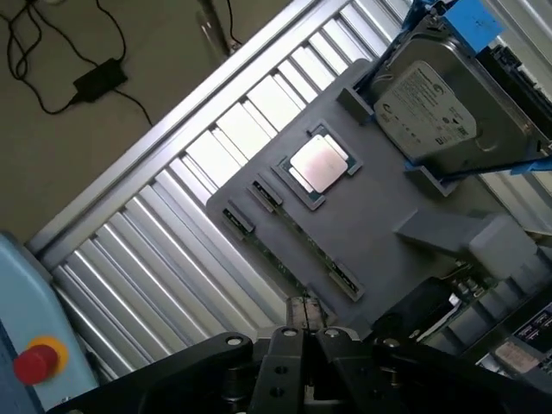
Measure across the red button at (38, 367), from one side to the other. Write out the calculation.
Physical size ≈ 2.9 cm
Edge pixels: (25, 350), (47, 378)
Apparent size = √((47 − 25)² + (378 − 350)²) = 36 px
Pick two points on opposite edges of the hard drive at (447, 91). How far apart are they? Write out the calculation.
Physical size ≈ 10.2 cm
Edge pixels: (402, 34), (505, 165)
Apparent size = √((505 − 402)² + (165 − 34)²) = 167 px
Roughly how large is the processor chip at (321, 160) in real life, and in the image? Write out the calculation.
Physical size ≈ 4.8 cm
Edge pixels: (299, 183), (337, 145)
Apparent size = √((337 − 299)² + (183 − 145)²) = 54 px
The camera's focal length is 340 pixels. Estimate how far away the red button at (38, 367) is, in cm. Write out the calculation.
Distance = focal length × physical size ÷ apparent size = 340 × 2.9 ÷ 36 = 27.4 cm
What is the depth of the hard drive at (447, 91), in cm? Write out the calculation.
Distance = focal length × physical size ÷ apparent size = 340 × 10.2 ÷ 167 = 20.8 cm
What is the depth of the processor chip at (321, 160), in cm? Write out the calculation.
Distance = focal length × physical size ÷ apparent size = 340 × 4.8 ÷ 54 = 30.2 cm
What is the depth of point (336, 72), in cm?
32.4
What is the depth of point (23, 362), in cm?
27.3
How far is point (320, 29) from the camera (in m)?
0.325
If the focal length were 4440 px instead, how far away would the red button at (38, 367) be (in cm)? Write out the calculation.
Distance = focal length × physical size ÷ apparent size = 4440 × 2.9 ÷ 36 = 357.7 cm
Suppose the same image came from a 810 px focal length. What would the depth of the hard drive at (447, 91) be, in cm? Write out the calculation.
Distance = focal length × physical size ÷ apparent size = 810 × 10.2 ÷ 167 = 49.5 cm
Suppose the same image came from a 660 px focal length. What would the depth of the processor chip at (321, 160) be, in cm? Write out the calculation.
Distance = focal length × physical size ÷ apparent size = 660 × 4.8 ÷ 54 = 58.7 cm
